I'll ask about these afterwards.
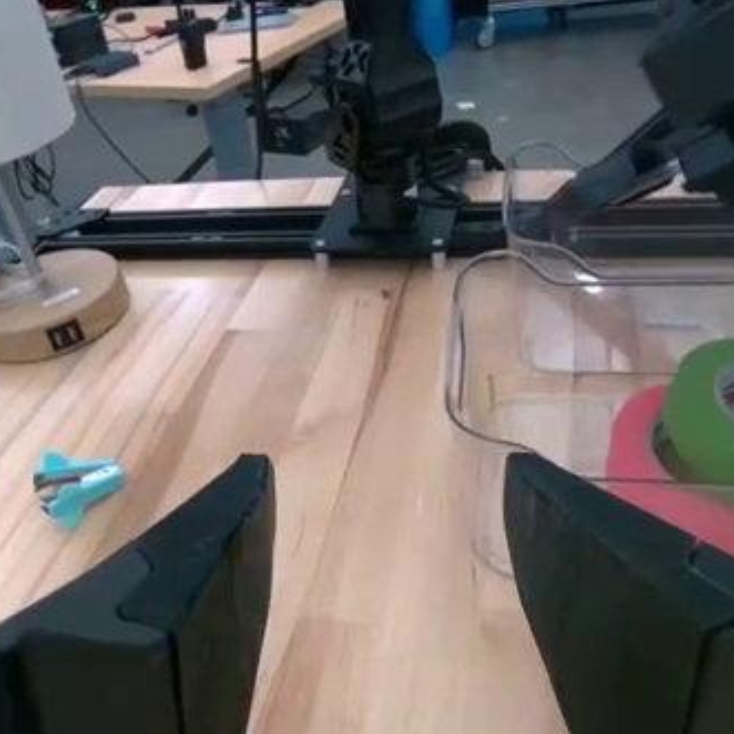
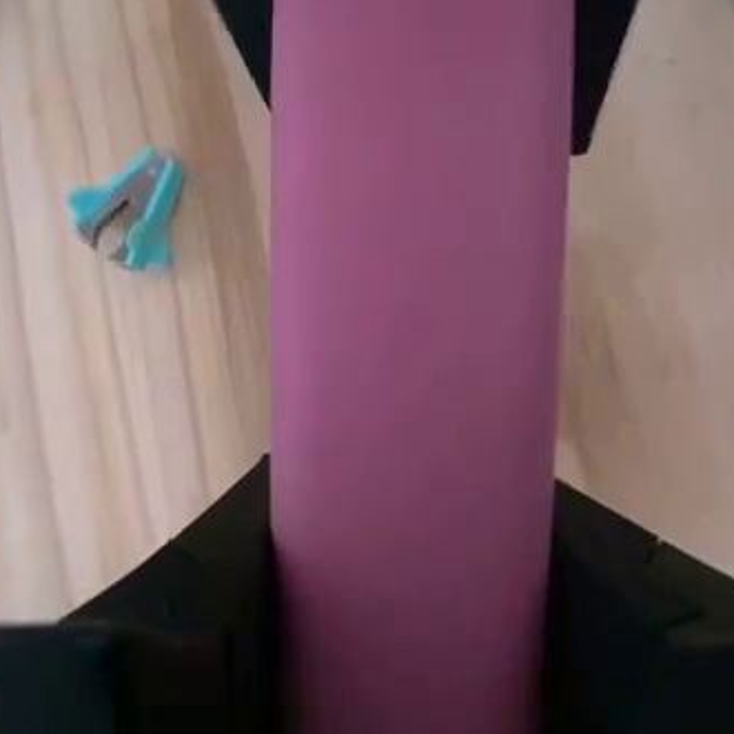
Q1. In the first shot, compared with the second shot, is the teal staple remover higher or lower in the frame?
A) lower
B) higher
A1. A) lower

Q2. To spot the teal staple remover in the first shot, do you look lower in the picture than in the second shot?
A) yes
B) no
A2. A) yes

